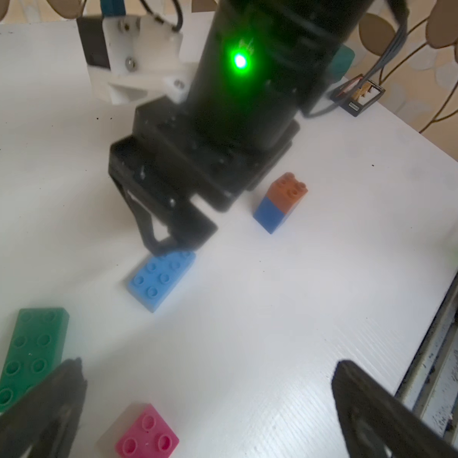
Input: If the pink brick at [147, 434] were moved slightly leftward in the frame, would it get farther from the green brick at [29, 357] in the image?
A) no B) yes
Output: A) no
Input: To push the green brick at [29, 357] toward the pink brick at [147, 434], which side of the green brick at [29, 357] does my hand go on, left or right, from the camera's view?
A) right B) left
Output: B) left
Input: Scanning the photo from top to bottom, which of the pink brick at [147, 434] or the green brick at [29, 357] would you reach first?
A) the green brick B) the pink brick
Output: A) the green brick
